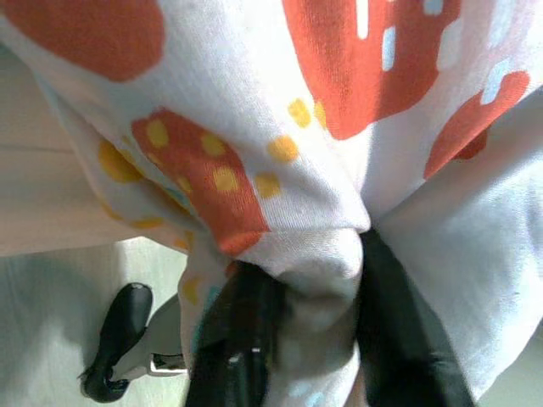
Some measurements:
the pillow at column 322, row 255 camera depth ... 6.7 cm
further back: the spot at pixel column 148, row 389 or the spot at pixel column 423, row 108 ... the spot at pixel column 148, row 389
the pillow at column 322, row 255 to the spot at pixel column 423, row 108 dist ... 4.0 cm
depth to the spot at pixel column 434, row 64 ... 7.0 cm
